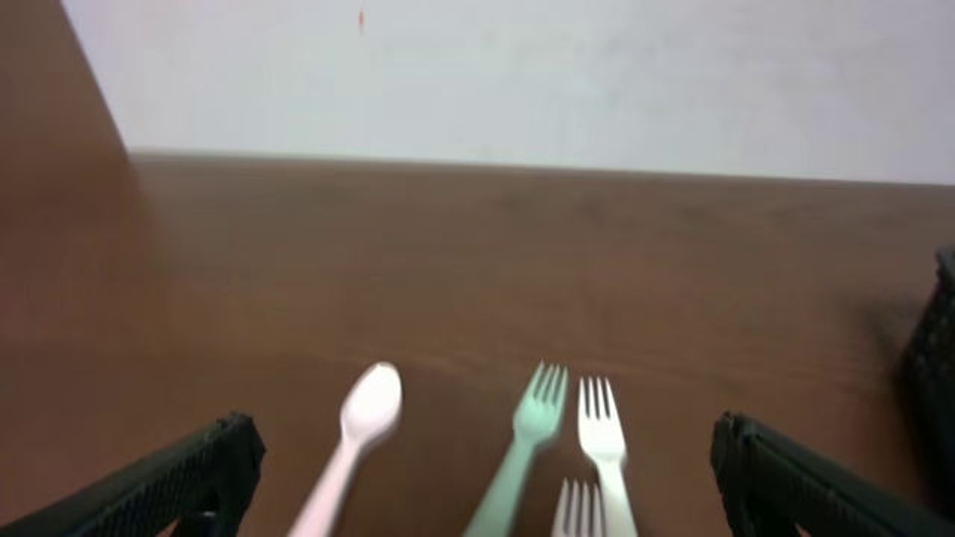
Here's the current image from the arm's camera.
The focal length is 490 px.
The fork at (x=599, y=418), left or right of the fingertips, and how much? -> right by 7.2 cm
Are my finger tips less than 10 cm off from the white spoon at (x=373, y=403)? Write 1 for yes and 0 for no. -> 0
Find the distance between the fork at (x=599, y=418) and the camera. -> roughly 29.1 cm
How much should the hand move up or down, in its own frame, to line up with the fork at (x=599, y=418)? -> down by 13.7 cm
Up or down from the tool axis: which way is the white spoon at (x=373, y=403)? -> down
